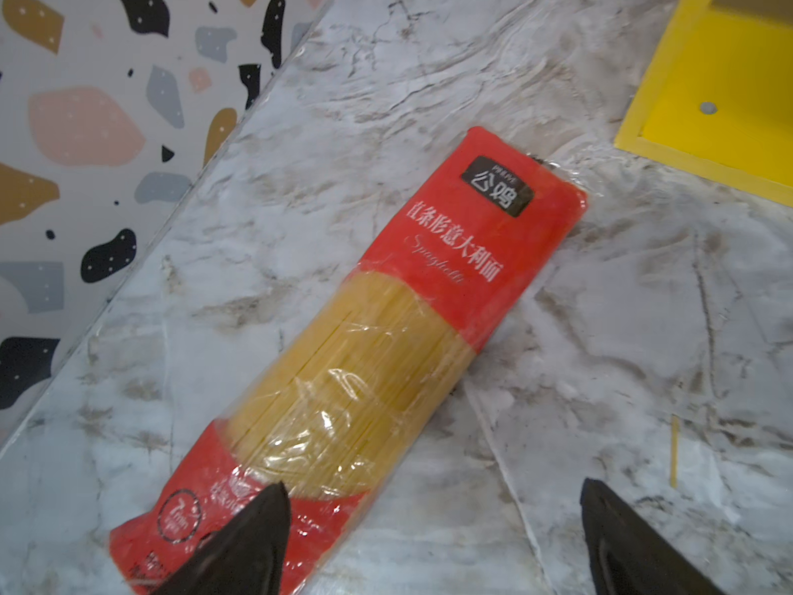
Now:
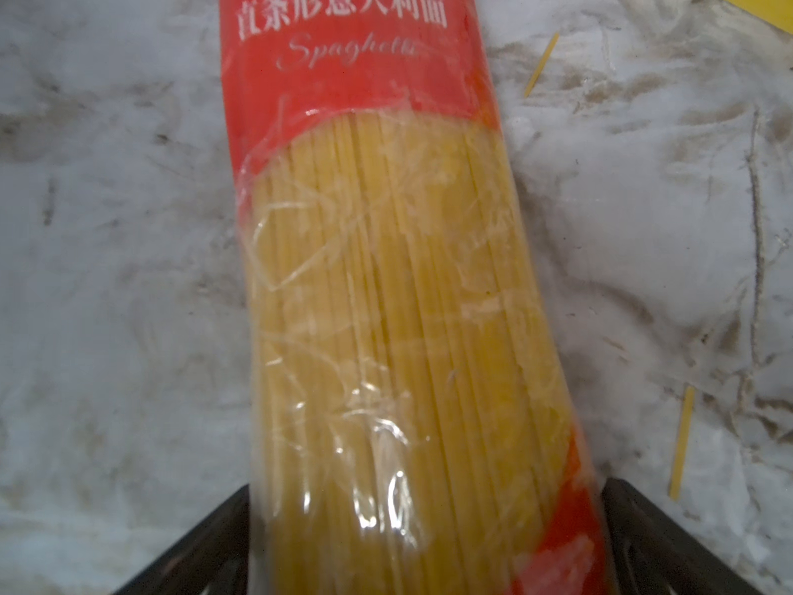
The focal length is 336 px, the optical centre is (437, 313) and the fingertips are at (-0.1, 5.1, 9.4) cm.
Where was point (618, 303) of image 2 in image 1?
[622, 368]
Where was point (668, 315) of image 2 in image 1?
[655, 372]
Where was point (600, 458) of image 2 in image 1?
[624, 466]
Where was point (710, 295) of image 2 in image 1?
[680, 356]
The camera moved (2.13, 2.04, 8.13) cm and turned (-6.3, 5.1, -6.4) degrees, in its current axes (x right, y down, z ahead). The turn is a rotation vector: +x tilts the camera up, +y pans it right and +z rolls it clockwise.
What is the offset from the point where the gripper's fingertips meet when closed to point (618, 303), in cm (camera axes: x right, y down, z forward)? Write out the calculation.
Match in image 1: (622, 368)
Lens distortion: small, but non-square pixels can throw off triangulation
Depth ≈ 11.1 cm
Right of the camera = (x - centre x) · depth / focal length = (618 - 437) · 11.1 / 336 = 6.0 cm
Down from the camera = (y - centre y) · depth / focal length = (303 - 313) · 11.1 / 336 = -0.3 cm
Offset = (right, down, depth) - fingertips = (6.0, -0.3, 11.1) - (-0.1, 5.1, 9.4) = (6.1, -5.4, 1.7) cm
Is that point where the fingertips would close? no
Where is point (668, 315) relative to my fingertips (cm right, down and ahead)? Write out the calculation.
Match in image 1: (655, 372)
Lens distortion: small
Without the rotation = (655, 372) rotated by (6.3, -5.1, 6.4) degrees = (606, 353)
Parallax in x = 606 - 668 = -62 px
Pixels from centre = 606 - 437 = 169 px
Depth = (focal length · move right - pixels from centre · move ahead) / parallax = (336 · 2.13 - 169 · 8.13) / (-62) = (715.68 - 1373.97) / (-62) = -658.29 / (-62) = 10.6 cm
Right of the camera = (x - centre x) · depth / focal length = (668 - 437) · 10.6 / 336 = 7.3 cm
Down from the camera = (y - centre y) · depth / focal length = (315 - 313) · 10.6 / 336 = 0.1 cm
Offset = (right, down, depth) - fingertips = (7.3, 0.1, 10.6) - (-0.1, 5.1, 9.4) = (7.4, -5.0, 1.2) cm
Is that point where the fingertips would close? no
